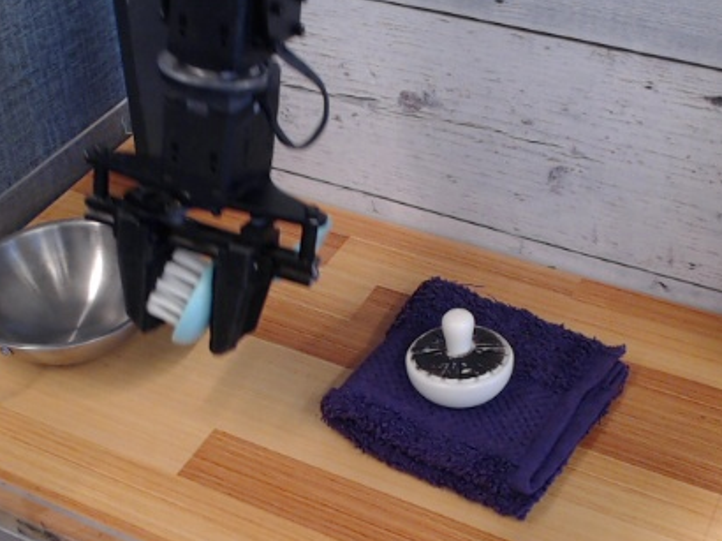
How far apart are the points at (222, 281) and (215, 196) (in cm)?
3.3
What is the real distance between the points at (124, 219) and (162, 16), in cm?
7.8
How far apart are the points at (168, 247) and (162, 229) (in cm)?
1.8
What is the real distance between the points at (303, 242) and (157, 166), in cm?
6.8
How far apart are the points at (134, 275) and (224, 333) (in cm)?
4.3
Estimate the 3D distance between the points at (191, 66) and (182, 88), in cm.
0.9
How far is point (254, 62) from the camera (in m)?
0.395
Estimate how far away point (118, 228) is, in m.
0.424
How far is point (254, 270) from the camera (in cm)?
41.3
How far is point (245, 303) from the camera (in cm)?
42.1
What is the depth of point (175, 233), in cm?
42.7
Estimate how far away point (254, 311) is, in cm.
44.7
